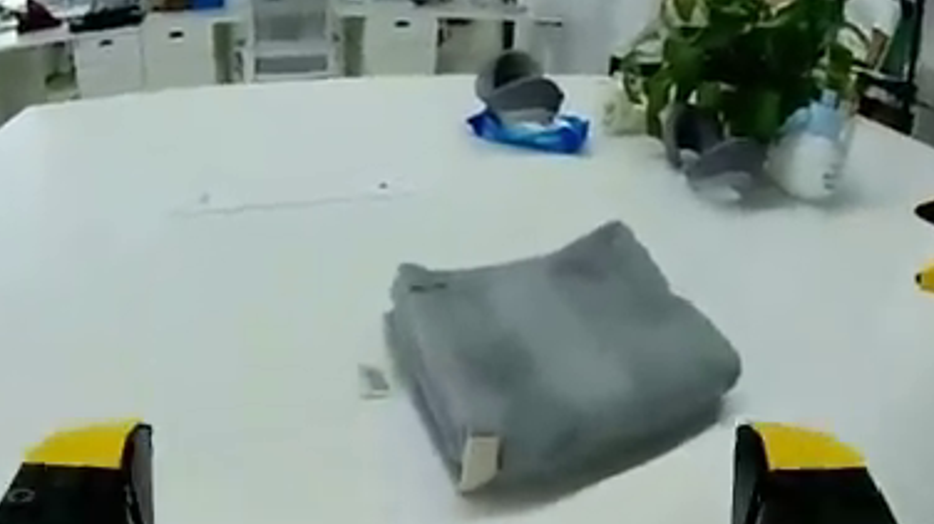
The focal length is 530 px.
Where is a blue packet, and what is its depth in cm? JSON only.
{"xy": [562, 135], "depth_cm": 73.6}
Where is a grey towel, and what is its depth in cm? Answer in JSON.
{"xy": [557, 363], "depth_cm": 28.9}
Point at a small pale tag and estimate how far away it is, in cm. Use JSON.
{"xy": [478, 458], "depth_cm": 23.0}
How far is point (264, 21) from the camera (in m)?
2.582
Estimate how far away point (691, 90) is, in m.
0.698
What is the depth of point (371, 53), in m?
2.745
